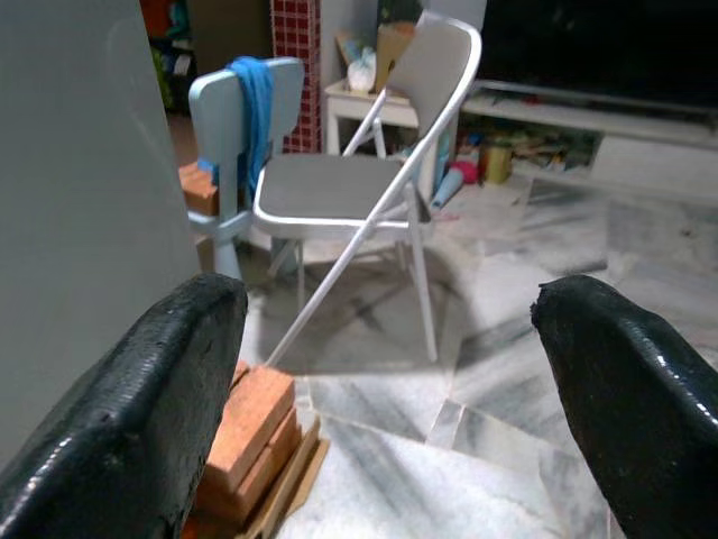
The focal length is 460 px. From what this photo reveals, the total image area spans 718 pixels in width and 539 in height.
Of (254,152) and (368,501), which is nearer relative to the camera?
(368,501)

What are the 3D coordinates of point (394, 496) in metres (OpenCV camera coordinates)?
(0.063, 0.435, 0.843)

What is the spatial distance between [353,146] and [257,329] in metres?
0.539

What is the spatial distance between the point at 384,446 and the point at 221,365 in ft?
2.993

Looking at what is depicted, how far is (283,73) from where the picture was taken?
1.072m

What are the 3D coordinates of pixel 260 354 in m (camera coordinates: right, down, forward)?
(-0.241, 0.222, 1.106)

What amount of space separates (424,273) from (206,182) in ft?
1.861

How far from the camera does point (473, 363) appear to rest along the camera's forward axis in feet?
3.662

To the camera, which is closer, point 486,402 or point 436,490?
point 436,490

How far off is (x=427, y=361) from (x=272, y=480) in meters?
0.469

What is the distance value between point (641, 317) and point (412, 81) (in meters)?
1.012

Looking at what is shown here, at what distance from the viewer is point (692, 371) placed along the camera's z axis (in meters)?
0.063

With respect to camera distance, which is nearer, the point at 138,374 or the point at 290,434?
the point at 138,374

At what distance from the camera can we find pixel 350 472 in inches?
34.56

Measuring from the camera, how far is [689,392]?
6.1 cm

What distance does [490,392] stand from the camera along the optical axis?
1.048 meters

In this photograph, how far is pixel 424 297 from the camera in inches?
39.43

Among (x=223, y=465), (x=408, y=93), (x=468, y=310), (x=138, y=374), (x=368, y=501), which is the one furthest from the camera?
(x=468, y=310)

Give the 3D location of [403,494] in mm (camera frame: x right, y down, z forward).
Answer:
(80, 433, 847)

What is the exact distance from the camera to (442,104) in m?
0.813

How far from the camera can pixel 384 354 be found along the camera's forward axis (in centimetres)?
113.0

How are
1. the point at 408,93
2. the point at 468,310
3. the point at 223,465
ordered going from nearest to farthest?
the point at 223,465 → the point at 408,93 → the point at 468,310

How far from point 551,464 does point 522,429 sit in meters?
0.087
